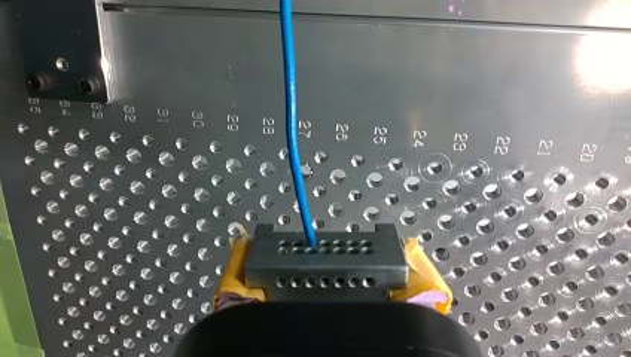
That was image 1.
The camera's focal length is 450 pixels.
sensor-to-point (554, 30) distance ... 20.1 centimetres
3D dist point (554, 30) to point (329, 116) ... 11.0 centimetres
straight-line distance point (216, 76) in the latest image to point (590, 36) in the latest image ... 17.8 centimetres
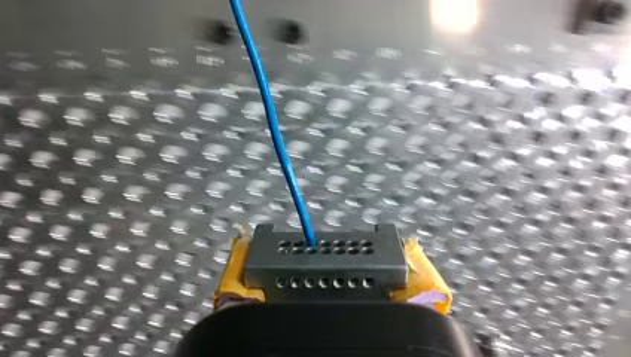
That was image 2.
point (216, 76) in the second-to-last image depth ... 23.5 centimetres
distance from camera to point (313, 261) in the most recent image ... 11.7 centimetres
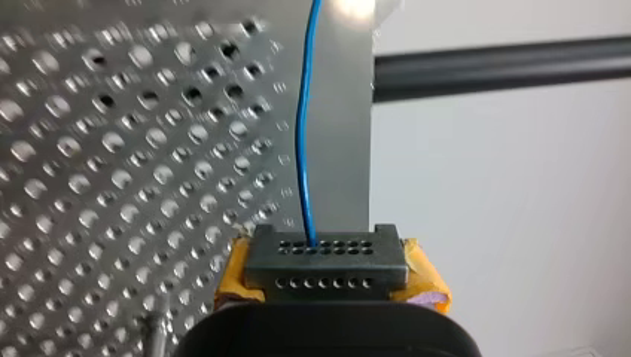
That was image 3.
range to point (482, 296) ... 126.8 centimetres
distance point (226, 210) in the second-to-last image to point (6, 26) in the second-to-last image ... 12.4 centimetres
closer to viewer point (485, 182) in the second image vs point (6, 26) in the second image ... Point (6, 26) in the second image
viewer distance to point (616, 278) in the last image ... 136.7 centimetres
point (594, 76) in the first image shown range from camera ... 20.5 centimetres
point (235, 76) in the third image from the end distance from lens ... 23.3 centimetres
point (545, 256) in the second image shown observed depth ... 26.1 centimetres
